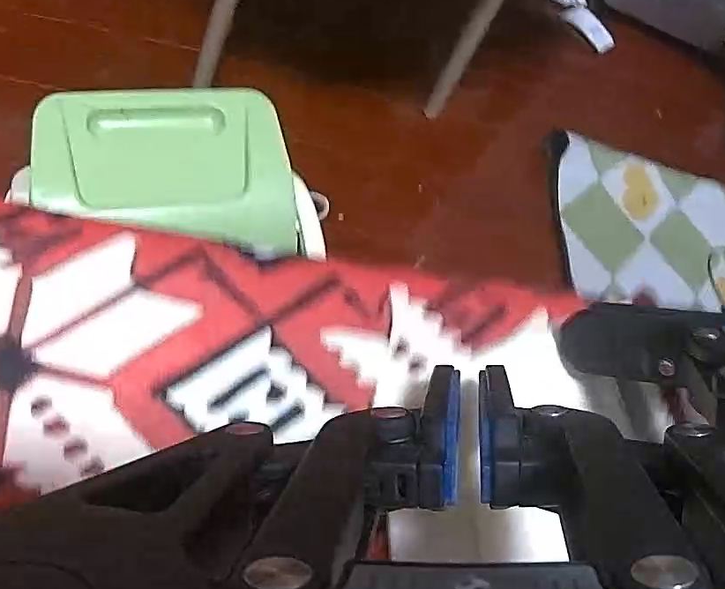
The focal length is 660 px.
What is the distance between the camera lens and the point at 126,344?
0.16 metres

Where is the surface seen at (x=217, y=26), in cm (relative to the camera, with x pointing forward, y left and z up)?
(72.1, 18.1, 31.1)

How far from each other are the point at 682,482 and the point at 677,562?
0.02m

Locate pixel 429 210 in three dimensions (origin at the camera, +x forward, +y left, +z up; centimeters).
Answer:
(88.2, -9.0, 11.4)

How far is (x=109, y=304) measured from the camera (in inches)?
6.46

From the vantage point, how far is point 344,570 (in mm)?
68

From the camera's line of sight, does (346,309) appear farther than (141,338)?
Yes

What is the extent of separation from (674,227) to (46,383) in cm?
105.8

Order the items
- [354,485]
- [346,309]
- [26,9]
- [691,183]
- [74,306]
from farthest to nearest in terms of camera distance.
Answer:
[691,183] > [26,9] > [346,309] > [74,306] > [354,485]

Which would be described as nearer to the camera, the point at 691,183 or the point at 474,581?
the point at 474,581

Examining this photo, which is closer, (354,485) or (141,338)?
(354,485)

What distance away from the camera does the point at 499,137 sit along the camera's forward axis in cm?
98.7

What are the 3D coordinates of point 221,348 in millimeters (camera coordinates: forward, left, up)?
(170, 37, -15)

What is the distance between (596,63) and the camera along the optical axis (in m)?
1.18

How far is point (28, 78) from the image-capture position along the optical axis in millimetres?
771

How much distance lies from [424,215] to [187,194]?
524 millimetres

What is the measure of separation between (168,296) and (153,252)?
0.045ft

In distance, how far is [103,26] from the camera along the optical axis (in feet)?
2.78

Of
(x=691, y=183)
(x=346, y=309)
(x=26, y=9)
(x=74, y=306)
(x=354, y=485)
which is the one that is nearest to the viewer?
(x=354, y=485)

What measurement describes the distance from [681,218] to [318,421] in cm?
103.2

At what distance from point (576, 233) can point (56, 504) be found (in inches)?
36.76

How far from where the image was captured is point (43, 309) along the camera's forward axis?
157 millimetres

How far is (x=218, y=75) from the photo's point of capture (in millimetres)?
865
